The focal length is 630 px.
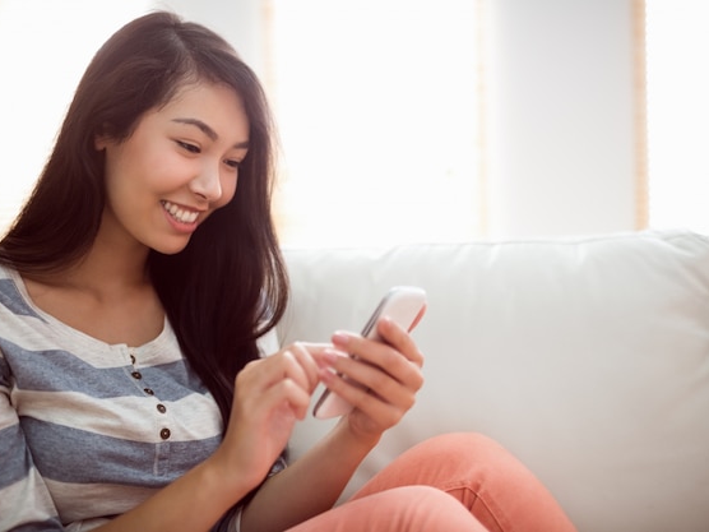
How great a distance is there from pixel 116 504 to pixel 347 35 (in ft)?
8.11

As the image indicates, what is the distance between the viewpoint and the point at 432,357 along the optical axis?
41.0 inches

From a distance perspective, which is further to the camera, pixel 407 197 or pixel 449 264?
pixel 407 197

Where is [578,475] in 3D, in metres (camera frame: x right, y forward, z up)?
(0.35, 0.98, -0.33)

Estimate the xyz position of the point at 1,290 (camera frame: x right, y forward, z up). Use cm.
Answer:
(-45, 79, -3)

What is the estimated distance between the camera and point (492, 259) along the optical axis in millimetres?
1121

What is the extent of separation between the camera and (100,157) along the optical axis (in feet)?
2.99

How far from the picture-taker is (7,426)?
70 cm

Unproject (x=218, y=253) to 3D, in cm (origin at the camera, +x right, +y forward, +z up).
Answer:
(-23, 107, 2)

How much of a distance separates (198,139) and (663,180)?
239 cm

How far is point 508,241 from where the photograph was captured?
3.80 ft

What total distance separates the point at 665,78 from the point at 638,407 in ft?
7.10

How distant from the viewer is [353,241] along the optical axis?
2.82 meters

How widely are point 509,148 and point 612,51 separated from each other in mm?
572

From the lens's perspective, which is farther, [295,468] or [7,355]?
[295,468]

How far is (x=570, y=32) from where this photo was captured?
8.73ft

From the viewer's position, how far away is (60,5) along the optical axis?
293cm

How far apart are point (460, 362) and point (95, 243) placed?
2.00ft

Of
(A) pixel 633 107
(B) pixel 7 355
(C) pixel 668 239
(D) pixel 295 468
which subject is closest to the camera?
(B) pixel 7 355

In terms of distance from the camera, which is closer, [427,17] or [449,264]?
[449,264]

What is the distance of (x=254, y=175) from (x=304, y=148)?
1862 millimetres

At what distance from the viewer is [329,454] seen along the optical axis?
0.83 m

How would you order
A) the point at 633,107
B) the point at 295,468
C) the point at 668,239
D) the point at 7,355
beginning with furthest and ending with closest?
the point at 633,107 > the point at 668,239 > the point at 295,468 > the point at 7,355
